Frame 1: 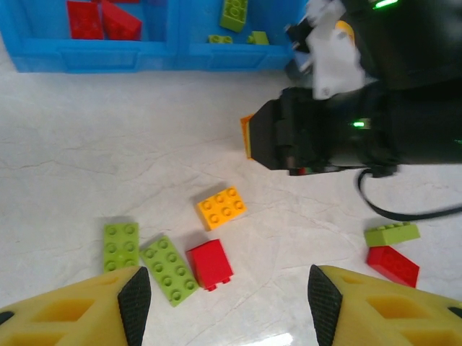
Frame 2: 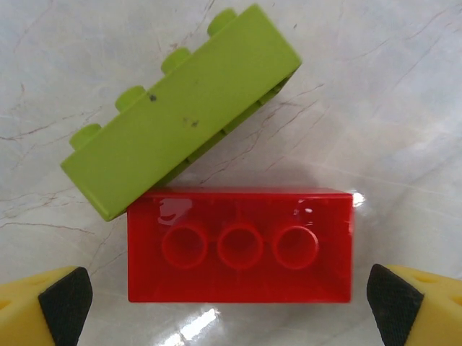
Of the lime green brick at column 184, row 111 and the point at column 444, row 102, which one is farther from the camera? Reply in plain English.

The point at column 444, row 102, it's more distant.

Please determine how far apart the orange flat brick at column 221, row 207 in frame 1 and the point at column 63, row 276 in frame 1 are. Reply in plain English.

Approximately 16.2 centimetres.

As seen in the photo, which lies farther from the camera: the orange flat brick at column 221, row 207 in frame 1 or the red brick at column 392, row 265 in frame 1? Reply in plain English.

Probably the red brick.

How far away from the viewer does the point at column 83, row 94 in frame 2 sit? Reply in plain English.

Roughly 9.9 centimetres from the viewpoint.

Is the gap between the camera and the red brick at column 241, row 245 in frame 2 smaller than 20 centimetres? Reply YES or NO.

YES

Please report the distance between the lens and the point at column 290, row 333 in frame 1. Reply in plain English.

31.1 centimetres, roughly.

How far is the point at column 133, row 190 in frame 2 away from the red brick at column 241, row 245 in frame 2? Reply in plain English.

That's roughly 3.4 centimetres.

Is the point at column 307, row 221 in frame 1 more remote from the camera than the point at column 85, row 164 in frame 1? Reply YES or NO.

YES

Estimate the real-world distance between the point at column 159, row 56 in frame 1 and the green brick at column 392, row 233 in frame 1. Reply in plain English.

About 35.2 centimetres, straight-line.

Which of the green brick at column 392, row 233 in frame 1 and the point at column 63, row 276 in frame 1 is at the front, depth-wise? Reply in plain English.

The point at column 63, row 276 in frame 1, I think.

